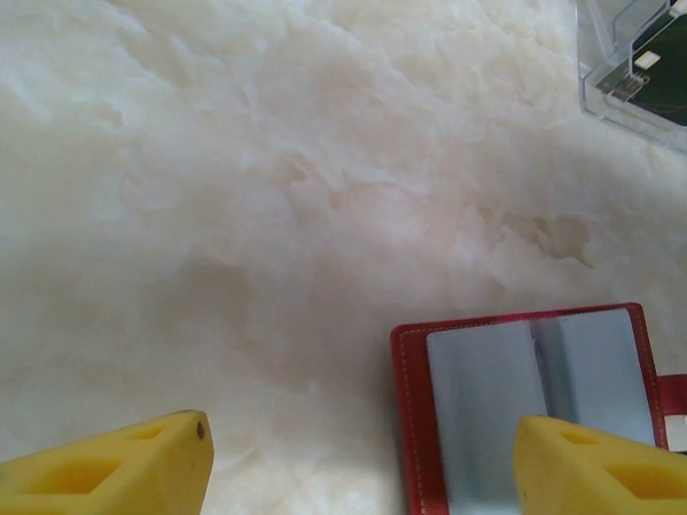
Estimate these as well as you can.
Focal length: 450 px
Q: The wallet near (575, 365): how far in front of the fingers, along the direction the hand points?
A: Approximately 91 millimetres
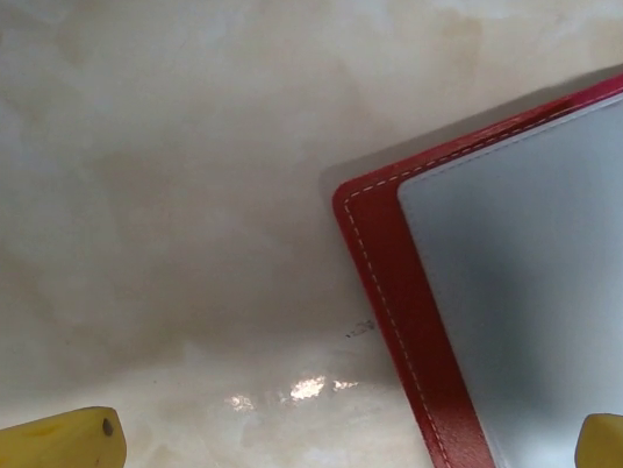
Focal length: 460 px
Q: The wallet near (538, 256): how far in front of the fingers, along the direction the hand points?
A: Approximately 34 millimetres
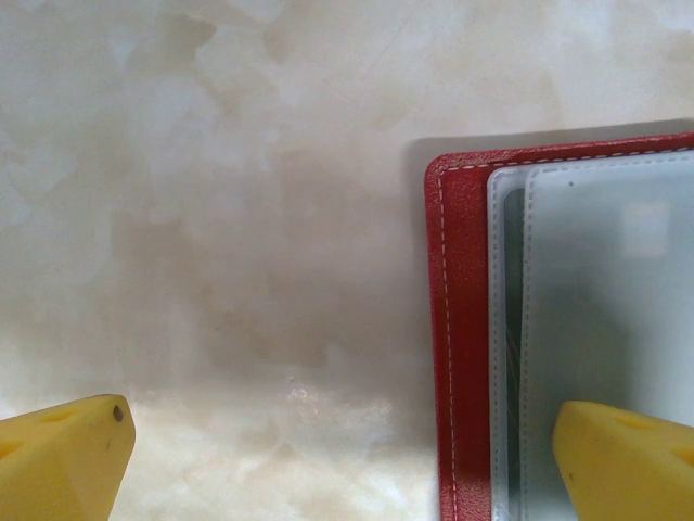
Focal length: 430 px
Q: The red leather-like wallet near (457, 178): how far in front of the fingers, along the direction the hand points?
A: Approximately 23 millimetres
